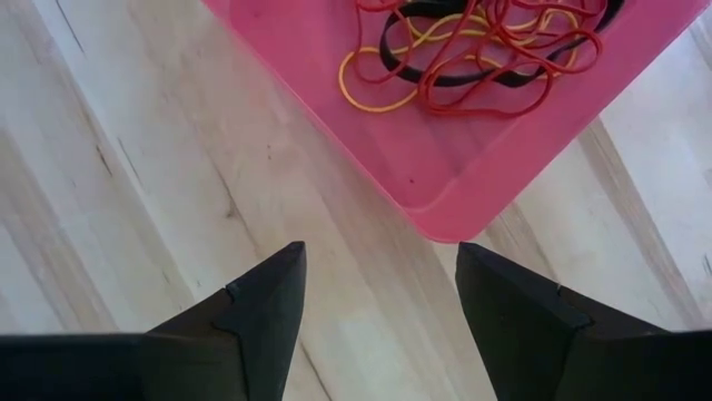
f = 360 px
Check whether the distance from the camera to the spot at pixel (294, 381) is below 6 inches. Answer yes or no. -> No.
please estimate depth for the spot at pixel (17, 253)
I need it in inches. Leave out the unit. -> 7.7
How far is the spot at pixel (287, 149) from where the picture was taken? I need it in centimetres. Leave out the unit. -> 20.8
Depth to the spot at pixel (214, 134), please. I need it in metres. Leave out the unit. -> 0.206
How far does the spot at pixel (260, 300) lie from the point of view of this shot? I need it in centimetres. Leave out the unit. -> 7.0
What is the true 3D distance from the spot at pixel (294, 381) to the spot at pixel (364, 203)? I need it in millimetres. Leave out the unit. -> 109
